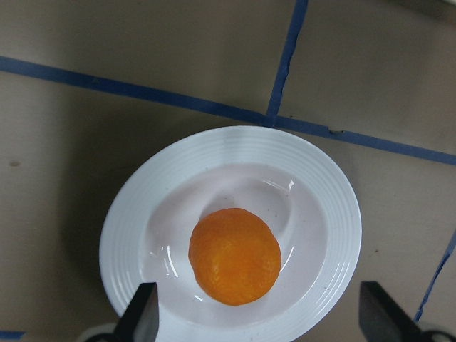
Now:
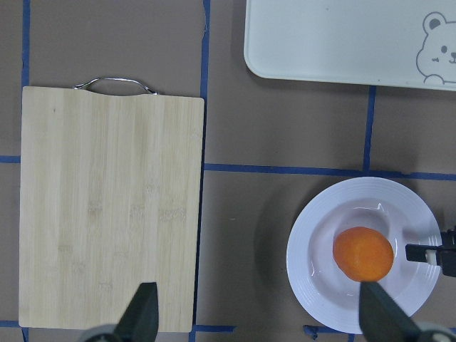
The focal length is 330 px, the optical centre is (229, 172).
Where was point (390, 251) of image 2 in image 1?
[275, 262]
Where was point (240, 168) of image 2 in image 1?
[31, 70]
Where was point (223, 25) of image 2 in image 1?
out of view
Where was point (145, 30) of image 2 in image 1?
out of view
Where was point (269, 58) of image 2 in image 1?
out of view
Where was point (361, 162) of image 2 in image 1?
[267, 100]
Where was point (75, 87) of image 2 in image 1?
out of view
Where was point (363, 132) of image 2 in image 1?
[280, 46]
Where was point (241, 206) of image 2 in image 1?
[33, 144]
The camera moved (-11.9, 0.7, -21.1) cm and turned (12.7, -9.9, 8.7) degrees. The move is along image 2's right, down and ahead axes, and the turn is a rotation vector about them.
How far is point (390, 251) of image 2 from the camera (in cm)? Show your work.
Match in image 1: (275, 262)
Lens distortion: small
With the camera's turn undone = (275, 262) rotated by (-12.7, 9.9, -8.7) degrees = (364, 339)
Parallax in y = 339 − 251 = 88 px
Pixels from centre = 339 − 172 = 167 px
Depth = (focal length × move down − pixels from centre × move ahead) ÷ parallax = (330 × 0.7 − 167 × (-21.1)) ÷ 88 = (231 − (-3523.7)) ÷ 88 = 3754.7 ÷ 88 = 42.7 cm
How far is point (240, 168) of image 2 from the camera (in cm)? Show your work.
Match in image 1: (31, 70)
Lens distortion: small
With the camera's turn undone = (31, 70) rotated by (-12.7, 9.9, -8.7) degrees = (100, 174)
Parallax in x = 100 − 240 = -140 px
Pixels from centre = 100 − 229 = -129 px
Depth = (focal length × move right − pixels from centre × move ahead) ÷ parallax = (330 × (-11.9) − (-129) × (-21.1)) ÷ (-140) = (-3927 − 2721.9) ÷ (-140) = -6648.9 ÷ (-140) = 47.5 cm
